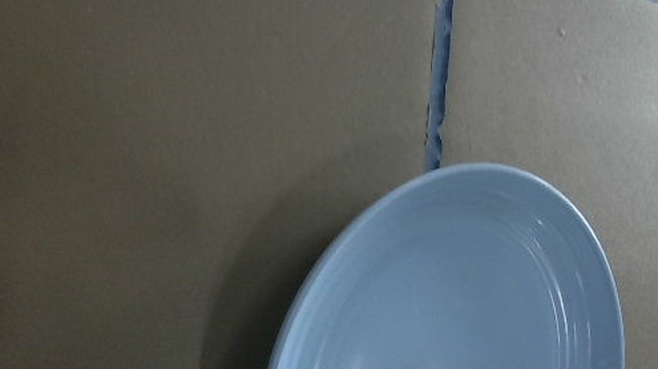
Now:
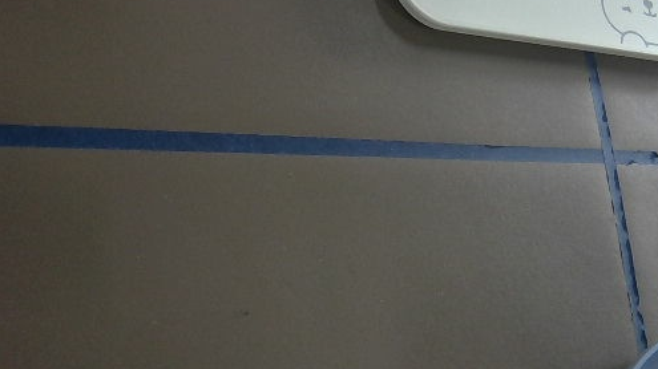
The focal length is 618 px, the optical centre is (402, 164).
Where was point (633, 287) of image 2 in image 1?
[439, 100]
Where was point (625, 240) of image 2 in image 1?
[444, 33]
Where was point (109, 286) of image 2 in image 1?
out of view
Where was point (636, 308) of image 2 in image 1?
[435, 129]
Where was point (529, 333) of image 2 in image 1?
[242, 117]
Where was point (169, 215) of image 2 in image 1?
out of view
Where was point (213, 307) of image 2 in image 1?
out of view
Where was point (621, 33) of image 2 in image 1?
out of view
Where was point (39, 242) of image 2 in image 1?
out of view
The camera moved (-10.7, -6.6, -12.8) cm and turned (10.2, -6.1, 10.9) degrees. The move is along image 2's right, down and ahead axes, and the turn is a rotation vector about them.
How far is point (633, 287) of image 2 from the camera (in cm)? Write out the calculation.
In image 1: (439, 100)
Lens distortion: small
With the camera's turn undone = (439, 100) rotated by (-10.2, 6.1, -10.9) degrees = (503, 197)
Parallax in x = 503 - 633 = -130 px
Pixels from centre = 503 - 402 = 101 px
Depth = (focal length · move right - pixels from centre · move ahead) / parallax = (618 · (-10.7) - 101 · (-12.8)) / (-130) = (-6612.6 - (-1292.8)) / (-130) = -5319.8 / (-130) = 40.9 cm
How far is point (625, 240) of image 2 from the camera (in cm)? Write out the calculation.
In image 1: (444, 33)
Lens distortion: small
With the camera's turn undone = (444, 33) rotated by (-10.2, 6.1, -10.9) degrees = (494, 132)
Parallax in x = 494 - 625 = -131 px
Pixels from centre = 494 - 402 = 92 px
Depth = (focal length · move right - pixels from centre · move ahead) / parallax = (618 · (-10.7) - 92 · (-12.8)) / (-131) = (-6612.6 - (-1177.6)) / (-131) = -5435 / (-131) = 41.5 cm
